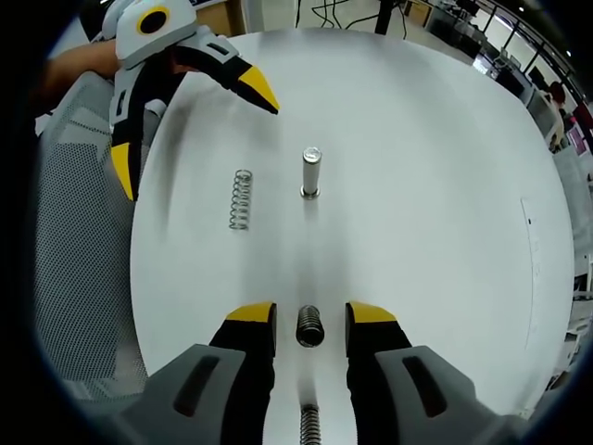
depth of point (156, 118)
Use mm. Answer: About 207 mm
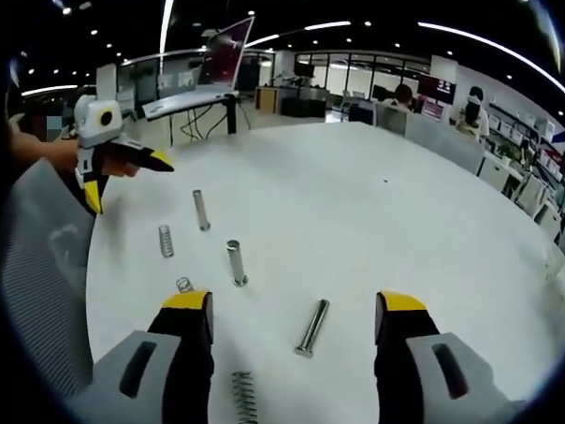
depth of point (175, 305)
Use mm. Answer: About 82 mm
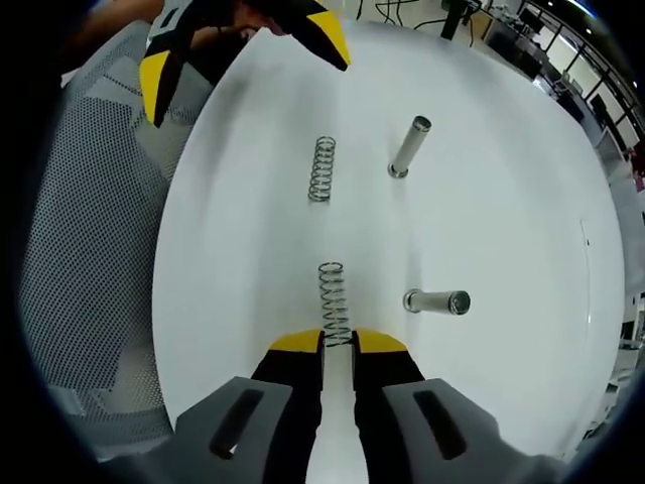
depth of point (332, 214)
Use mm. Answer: About 150 mm
